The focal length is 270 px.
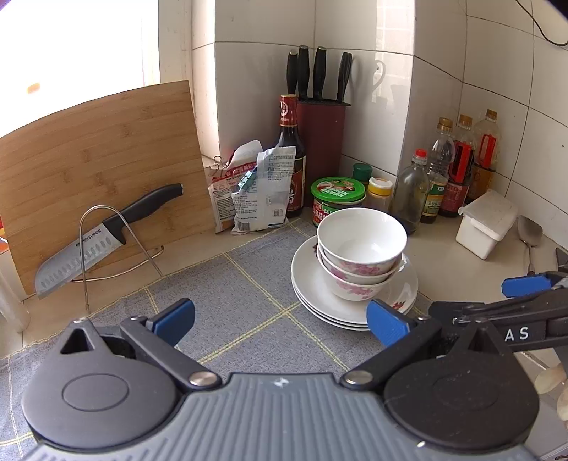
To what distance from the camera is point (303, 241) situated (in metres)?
0.486

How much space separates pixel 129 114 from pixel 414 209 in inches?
20.96

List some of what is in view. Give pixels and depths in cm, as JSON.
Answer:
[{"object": "cutting board", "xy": [99, 166], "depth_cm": 31.2}, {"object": "grey checked mat", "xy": [241, 283], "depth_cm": 39.7}]

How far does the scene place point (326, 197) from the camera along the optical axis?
0.467 m

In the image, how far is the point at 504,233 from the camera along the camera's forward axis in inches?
15.50

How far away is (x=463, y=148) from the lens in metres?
0.475

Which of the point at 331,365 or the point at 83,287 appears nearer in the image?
the point at 331,365

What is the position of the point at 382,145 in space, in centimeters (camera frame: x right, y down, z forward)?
(20.8, -19.0, 49.4)

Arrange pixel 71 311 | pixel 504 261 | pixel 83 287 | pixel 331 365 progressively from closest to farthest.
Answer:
pixel 331 365 < pixel 71 311 < pixel 83 287 < pixel 504 261

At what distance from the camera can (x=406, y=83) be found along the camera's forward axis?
1.291ft

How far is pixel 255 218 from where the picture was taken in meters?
0.487

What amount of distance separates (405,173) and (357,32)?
1.036 ft

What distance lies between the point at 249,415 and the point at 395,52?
55.7 cm

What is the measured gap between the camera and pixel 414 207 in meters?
0.476

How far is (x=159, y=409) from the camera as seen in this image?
44 mm

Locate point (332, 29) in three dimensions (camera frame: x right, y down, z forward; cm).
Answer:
(11.4, -46.2, 44.3)

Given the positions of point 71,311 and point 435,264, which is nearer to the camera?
point 71,311

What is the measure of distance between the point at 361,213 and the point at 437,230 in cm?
30.8
